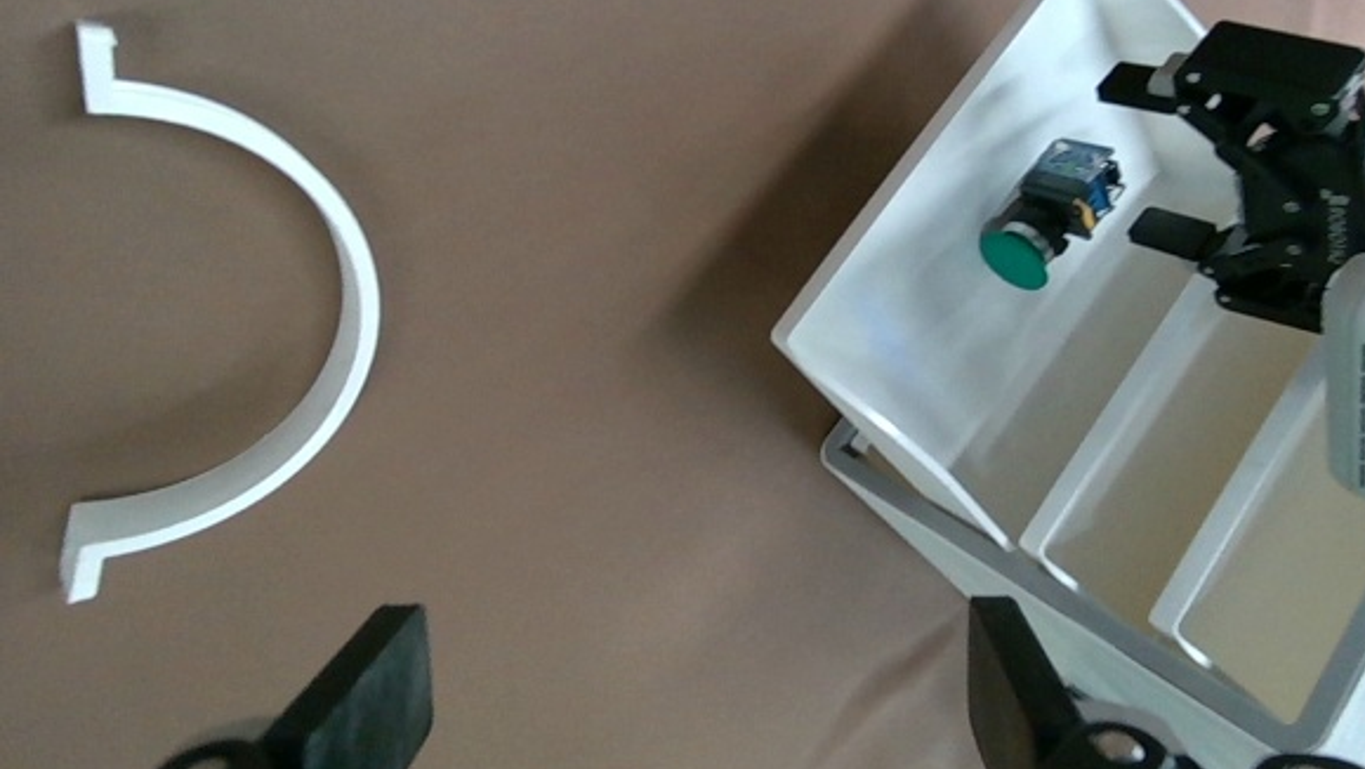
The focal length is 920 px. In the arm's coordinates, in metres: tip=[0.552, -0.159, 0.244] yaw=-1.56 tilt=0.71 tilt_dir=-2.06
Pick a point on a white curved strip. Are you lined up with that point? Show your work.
White curved strip: pixel (123, 524)
Going straight down, the gripper lands at: (354, 251)
Gap right in the picture ≈ -0.093 m
Gap up in the picture ≈ -0.078 m
Picture right, in the arm's axes = (cos(yaw), sin(yaw)) = (cos(-1.56), sin(-1.56)) = (0.011, -1.000)
Picture up, in the arm's axes = (-sin(yaw), cos(yaw)) = (1.000, 0.011)
Move = gap right × picture right + gap up × picture up = -0.093 × (0.011, -1.000) + (-0.078) × (1.000, 0.011) = (-0.079, 0.092) m
Goal = tip + move = (0.552, -0.159) + (-0.079, 0.092) = (0.473, -0.067) m
Length of the move = √((-0.079)² + 0.092²) = 0.121 m
Lined up (within 0.02 m)? 0.121 ≥ 0.02, so no
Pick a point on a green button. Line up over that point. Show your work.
Green button: pixel (1014, 258)
Going straight down, the gripper lands at: (354, 251)
Gap right in the picture ≈ 0.276 m
Gap up in the picture ≈ -0.046 m
Picture right, in the arm's axes = (cos(yaw), sin(yaw)) = (cos(-1.56), sin(-1.56)) = (0.011, -1.000)
Picture up, in the arm's axes = (-sin(yaw), cos(yaw)) = (1.000, 0.011)
Move = gap right × picture right + gap up × picture up = 0.276 × (0.011, -1.000) + (-0.046) × (1.000, 0.011) = (-0.043, -0.277) m
Goal = tip + move = (0.552, -0.159) + (-0.043, -0.277) = (0.509, -0.436) m
Length of the move = √((-0.043)² + (-0.277)²) = 0.280 m
Lined up already (within 0.02 m)? 0.280 ≥ 0.02, so no
